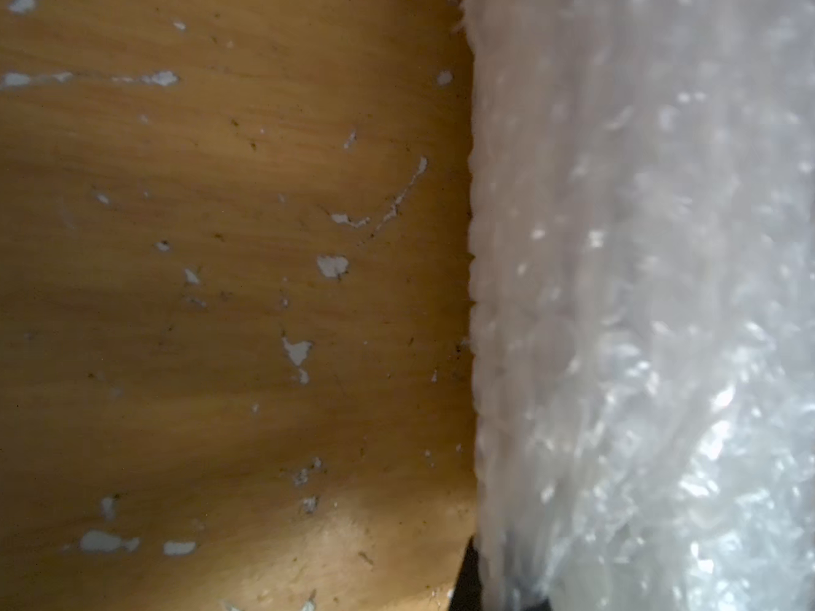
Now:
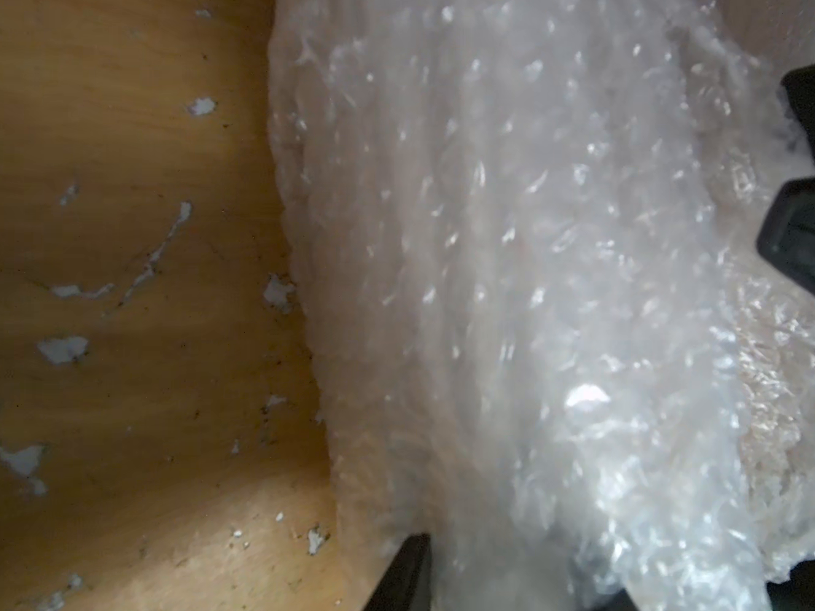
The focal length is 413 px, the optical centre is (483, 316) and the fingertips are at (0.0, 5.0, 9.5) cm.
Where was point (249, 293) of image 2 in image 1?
[457, 242]
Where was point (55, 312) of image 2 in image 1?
[331, 234]
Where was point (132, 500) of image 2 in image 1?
[361, 404]
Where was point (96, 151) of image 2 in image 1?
[371, 107]
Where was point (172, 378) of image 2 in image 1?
[398, 306]
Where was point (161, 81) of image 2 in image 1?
[420, 54]
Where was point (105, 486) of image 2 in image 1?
[345, 387]
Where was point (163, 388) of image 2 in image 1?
[391, 313]
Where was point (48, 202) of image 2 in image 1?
[337, 144]
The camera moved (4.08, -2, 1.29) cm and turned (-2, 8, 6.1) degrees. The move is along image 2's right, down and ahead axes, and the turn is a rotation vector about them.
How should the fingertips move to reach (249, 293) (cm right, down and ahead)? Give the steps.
In image 1: (457, 242)
Lens distortion: small
Without the rotation = (457, 242) rotated by (2, -8, -6.1) degrees = (389, 232)
Parallax in x = 389 - 249 = 140 px
Pixels from centre = 389 - 483 = -94 px
Depth = (focal length * move right - pixels from centre * move ahead) / parallax = (413 * 4.08 - (-94) * 1.29) / 140 = (1685.04 - (-121.26)) / 140 = 1806.3 / 140 = 12.9 cm
Right of the camera = (x - centre x) * depth / focal length = (249 - 483) * 12.9 / 413 = -7.3 cm
Down from the camera = (y - centre y) * depth / focal length = (293 - 316) * 12.9 / 413 = -0.7 cm
Offset = (right, down, depth) - fingertips = (-7.3, -0.7, 12.9) - (0.0, 5.0, 9.5) = (-7.3, -5.7, 3.4) cm
Between the fingers? no
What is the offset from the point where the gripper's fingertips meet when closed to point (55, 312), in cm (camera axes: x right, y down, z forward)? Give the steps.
In image 1: (331, 234)
Lens distortion: small
Without the rotation = (331, 234) rotated by (2, -8, -6.1) degrees = (251, 234)
Parallax in x = 251 - 55 = 196 px
Pixels from centre = 251 - 483 = -232 px
Depth = (focal length * move right - pixels from centre * move ahead) / parallax = (413 * 4.08 - (-232) * 1.29) / 196 = (1685.04 - (-299.28)) / 196 = 1984.32 / 196 = 10.1 cm
Right of the camera = (x - centre x) * depth / focal length = (55 - 483) * 10.1 / 413 = -10.5 cm
Down from the camera = (y - centre y) * depth / focal length = (312 - 316) * 10.1 / 413 = -0.1 cm
Offset = (right, down, depth) - fingertips = (-10.5, -0.1, 10.1) - (0.0, 5.0, 9.5) = (-10.5, -5.1, 0.6) cm
Between the fingers? no
